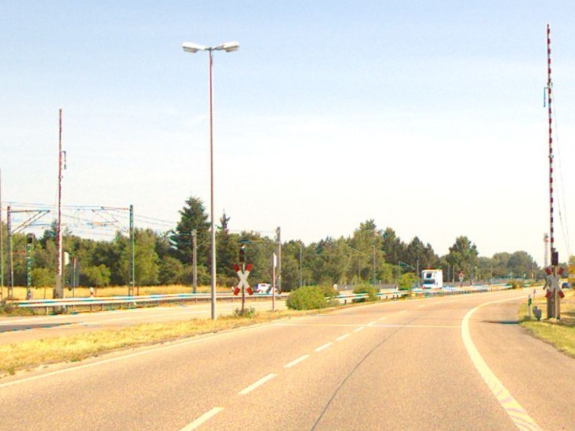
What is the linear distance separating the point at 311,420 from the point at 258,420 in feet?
1.96

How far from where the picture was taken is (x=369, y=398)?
1673cm

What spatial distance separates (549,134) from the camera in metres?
52.8

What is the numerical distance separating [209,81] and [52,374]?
94.8 ft

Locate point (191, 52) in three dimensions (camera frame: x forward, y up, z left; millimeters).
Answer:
(48797, 5856, 3573)

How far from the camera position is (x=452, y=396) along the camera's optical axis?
17052mm

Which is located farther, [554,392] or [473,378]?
[473,378]

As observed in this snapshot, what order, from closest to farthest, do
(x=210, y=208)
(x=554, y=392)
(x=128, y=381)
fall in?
(x=554, y=392) < (x=128, y=381) < (x=210, y=208)

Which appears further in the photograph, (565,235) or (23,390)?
(565,235)

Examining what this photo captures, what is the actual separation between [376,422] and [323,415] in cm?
100

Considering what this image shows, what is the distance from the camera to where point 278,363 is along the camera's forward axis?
23799 millimetres

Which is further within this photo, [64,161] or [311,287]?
[311,287]

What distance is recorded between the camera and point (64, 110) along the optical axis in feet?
215

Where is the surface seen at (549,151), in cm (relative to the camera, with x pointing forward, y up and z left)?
(5275, 257, -1100)

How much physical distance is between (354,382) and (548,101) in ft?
118

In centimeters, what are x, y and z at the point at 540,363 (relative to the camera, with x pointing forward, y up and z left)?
(2458, -277, -499)

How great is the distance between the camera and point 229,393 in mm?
17352

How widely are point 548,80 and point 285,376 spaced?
35321 mm

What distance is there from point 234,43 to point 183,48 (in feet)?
6.30

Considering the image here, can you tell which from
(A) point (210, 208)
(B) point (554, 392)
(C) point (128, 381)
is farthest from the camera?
(A) point (210, 208)

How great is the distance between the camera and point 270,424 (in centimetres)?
1356

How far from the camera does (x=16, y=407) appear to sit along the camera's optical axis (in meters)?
15.4

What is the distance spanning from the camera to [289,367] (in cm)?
2268
